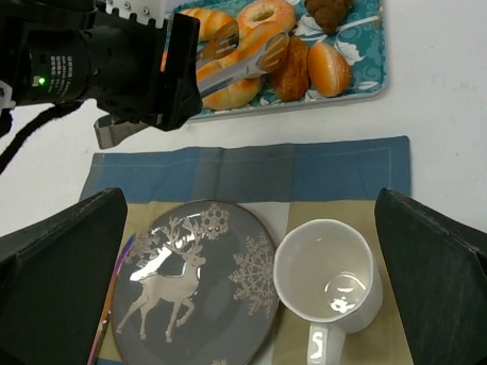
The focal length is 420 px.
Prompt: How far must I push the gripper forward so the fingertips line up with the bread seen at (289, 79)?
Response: 354 millimetres ahead.

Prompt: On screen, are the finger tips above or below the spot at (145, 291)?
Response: The finger tips appear above the spot at (145, 291) in the photo.

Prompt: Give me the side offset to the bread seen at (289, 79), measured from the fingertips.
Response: About 55 millimetres right, I think.

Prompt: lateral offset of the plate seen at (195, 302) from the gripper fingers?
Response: 59 millimetres left.

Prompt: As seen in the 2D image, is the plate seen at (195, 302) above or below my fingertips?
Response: The plate seen at (195, 302) appears below the fingertips in the 2D image.

